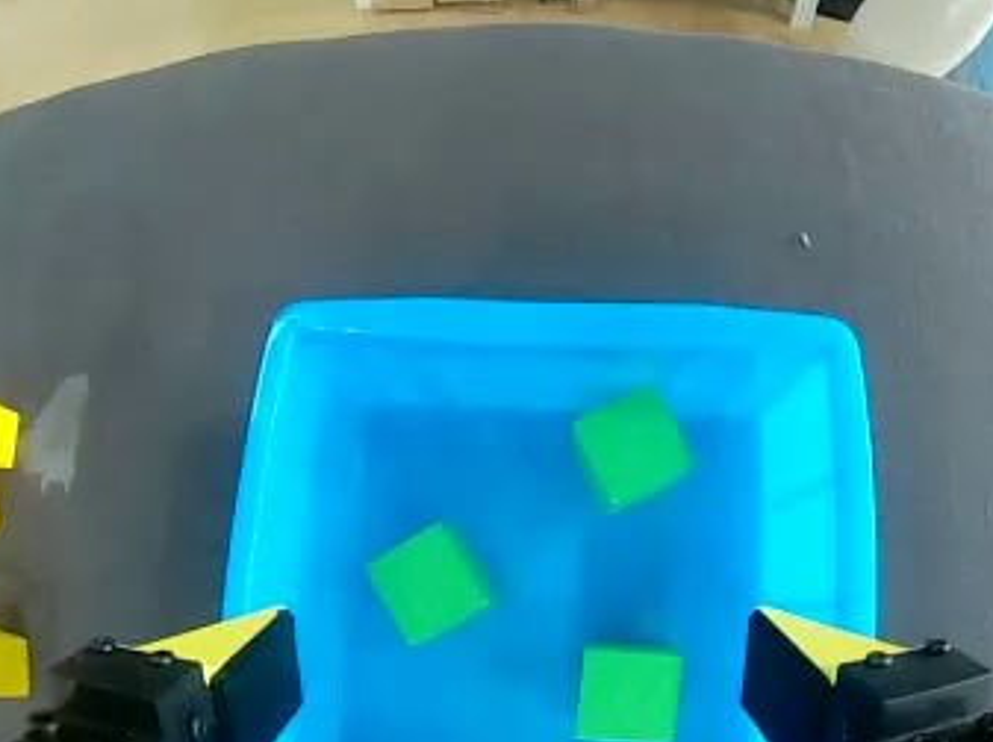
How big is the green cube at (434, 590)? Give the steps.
True size ≈ 3.1 cm
Endpoints: (406, 543), (456, 626)
Size in pixels = √((456 - 406)² + (626 - 543)²) = 97 px
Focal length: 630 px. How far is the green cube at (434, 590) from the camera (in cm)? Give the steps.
Depth = focal length · true size / size in pixels = 630 · 3.1 / 97 = 20.1 cm
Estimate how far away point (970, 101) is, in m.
0.269
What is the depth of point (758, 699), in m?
0.103
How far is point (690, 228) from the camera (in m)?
0.251
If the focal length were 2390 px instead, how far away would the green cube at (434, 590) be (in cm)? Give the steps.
Depth = focal length · true size / size in pixels = 2390 · 3.1 / 97 = 76.4 cm
